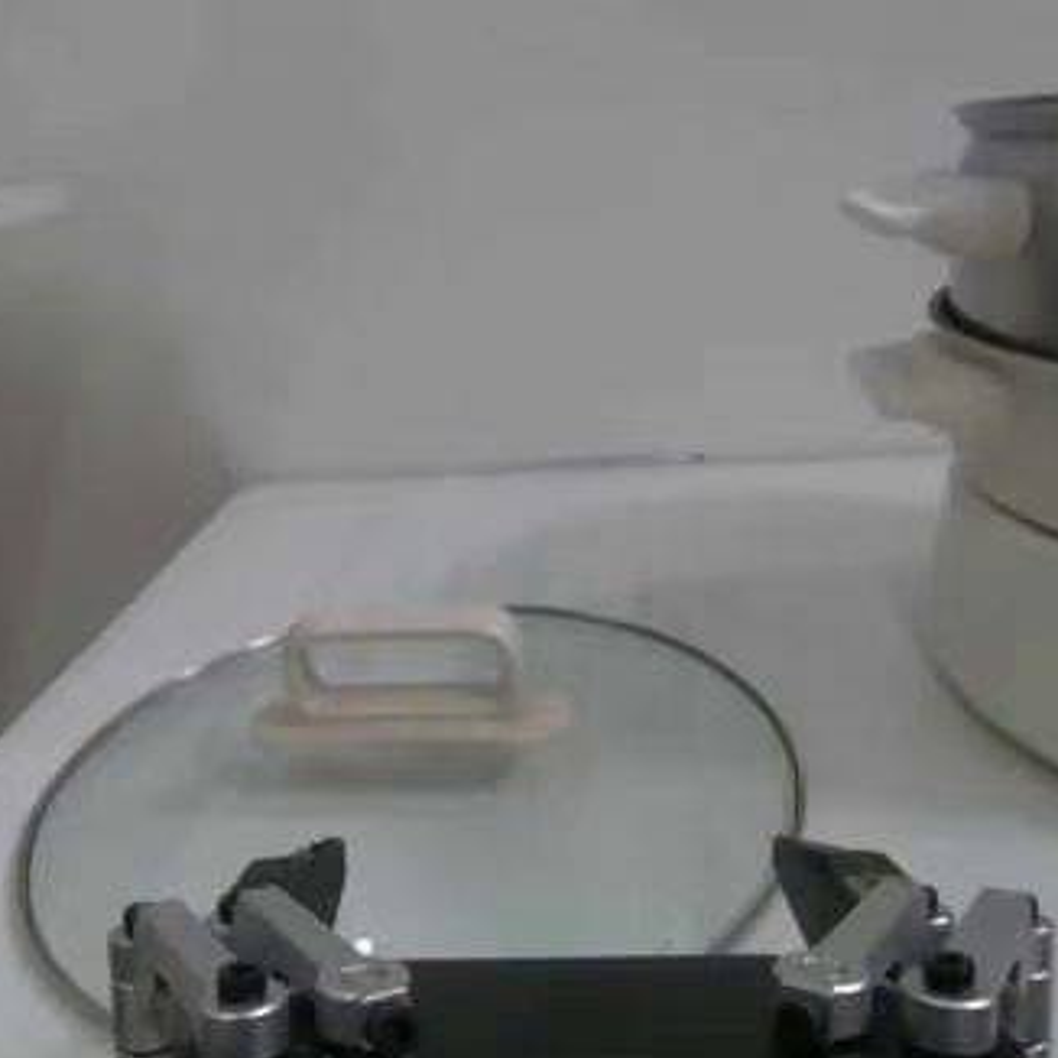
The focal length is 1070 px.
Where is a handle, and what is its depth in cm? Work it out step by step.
Pixel: (962, 212)
Edges: (845, 200), (1032, 224)
Size in pixels = √((1032 − 845)² + (224 − 200)²) = 189 px
Actual size ≈ 6.2 cm
Depth = focal length × actual size ÷ size in pixels = 1070 × 6.2 ÷ 189 = 35.1 cm
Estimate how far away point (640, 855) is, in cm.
35.7
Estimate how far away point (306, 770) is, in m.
0.411
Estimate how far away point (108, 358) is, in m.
0.717
